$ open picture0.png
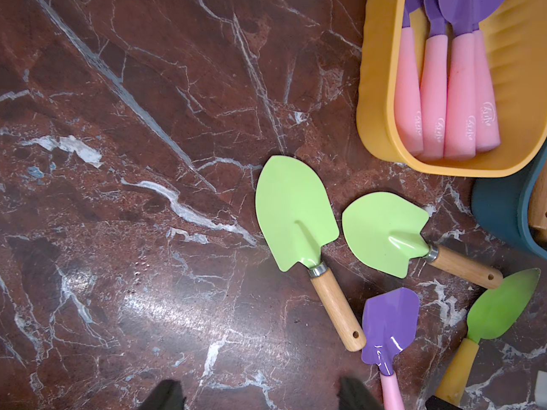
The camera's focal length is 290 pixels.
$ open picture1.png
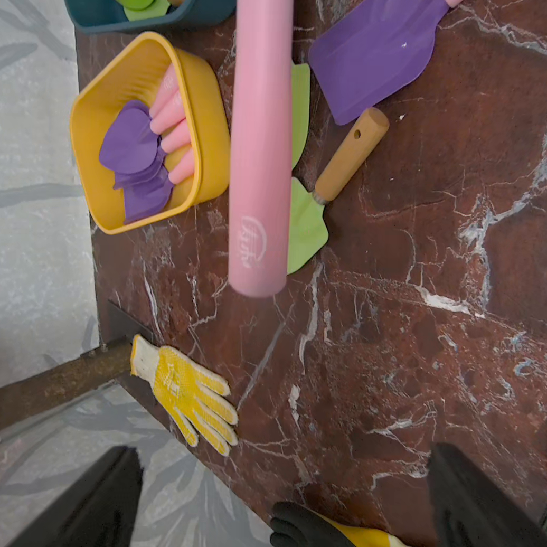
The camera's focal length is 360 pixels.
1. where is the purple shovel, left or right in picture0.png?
right
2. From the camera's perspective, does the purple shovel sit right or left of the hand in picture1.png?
right
